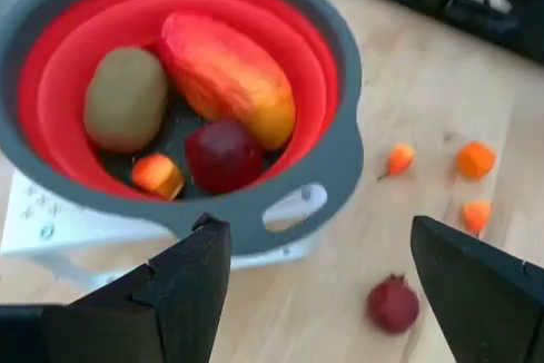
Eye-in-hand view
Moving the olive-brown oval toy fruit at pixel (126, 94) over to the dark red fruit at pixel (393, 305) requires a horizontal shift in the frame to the right.
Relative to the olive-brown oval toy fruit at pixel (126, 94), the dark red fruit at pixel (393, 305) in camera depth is farther.
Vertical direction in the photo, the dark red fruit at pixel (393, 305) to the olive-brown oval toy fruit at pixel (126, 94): up.
